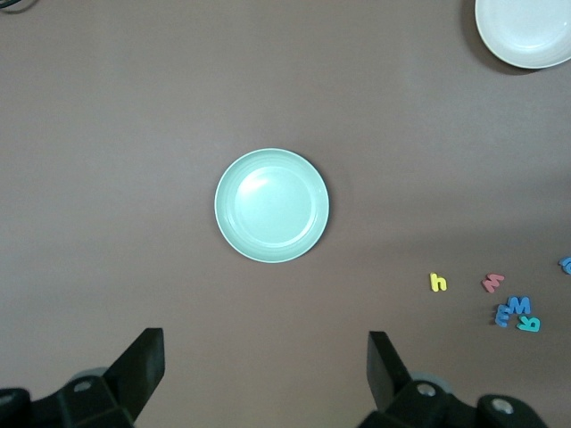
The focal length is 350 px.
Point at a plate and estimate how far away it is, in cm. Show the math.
Pixel: (272, 200)
Endpoints: (272, 148), (272, 262)
Span in pixels = 262 − 148 = 114 px
Actual span ≈ 20.0 cm
Distance from the camera = focal length × actual span ÷ span in pixels = 350 × 20.0 ÷ 114 = 61.4 cm
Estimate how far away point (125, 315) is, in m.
0.672
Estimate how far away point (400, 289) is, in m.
0.629
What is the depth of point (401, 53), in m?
0.582
